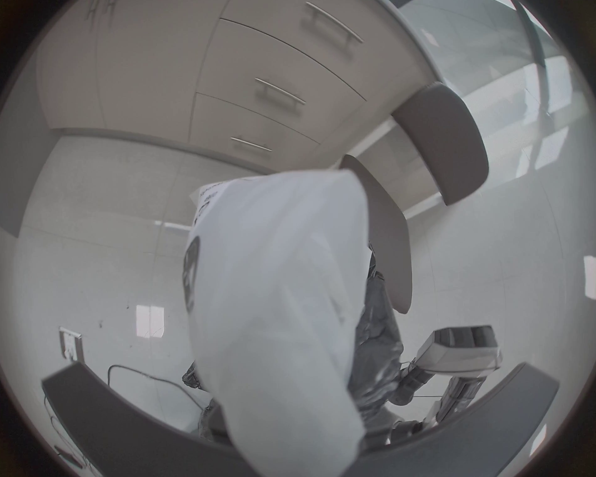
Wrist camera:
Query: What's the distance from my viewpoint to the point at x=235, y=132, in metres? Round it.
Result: Estimated at 0.48 m.
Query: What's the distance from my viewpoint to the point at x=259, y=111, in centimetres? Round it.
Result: The depth is 41 cm.
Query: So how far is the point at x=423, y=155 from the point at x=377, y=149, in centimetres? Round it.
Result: That's roughly 22 cm.
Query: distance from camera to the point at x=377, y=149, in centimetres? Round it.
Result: Somewhere near 56 cm.
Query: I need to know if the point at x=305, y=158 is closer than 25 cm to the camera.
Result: no
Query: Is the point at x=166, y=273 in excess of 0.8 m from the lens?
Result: no
